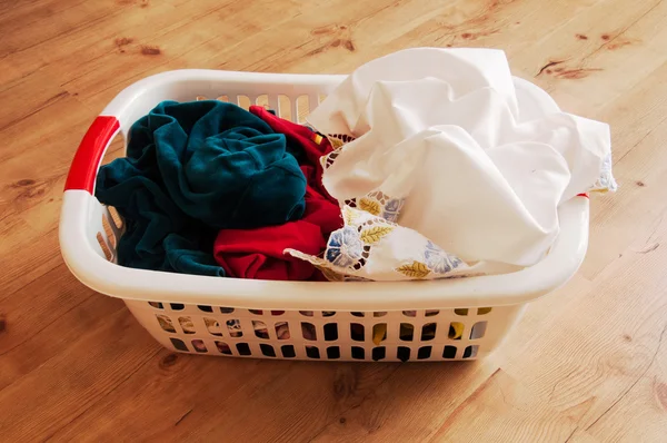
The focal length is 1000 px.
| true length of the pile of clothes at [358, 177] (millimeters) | 574 |
